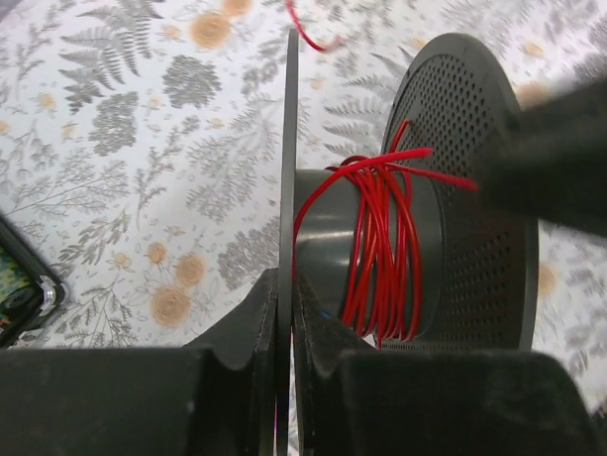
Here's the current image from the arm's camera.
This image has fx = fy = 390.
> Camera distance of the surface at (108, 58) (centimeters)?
40.9 centimeters
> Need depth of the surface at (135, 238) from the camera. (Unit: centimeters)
39.0 centimeters
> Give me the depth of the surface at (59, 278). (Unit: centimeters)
38.8 centimeters
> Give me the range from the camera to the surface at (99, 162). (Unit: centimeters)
39.9 centimeters
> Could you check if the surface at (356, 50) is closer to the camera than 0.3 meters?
no
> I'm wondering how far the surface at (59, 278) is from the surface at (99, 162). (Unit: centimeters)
12.7 centimeters
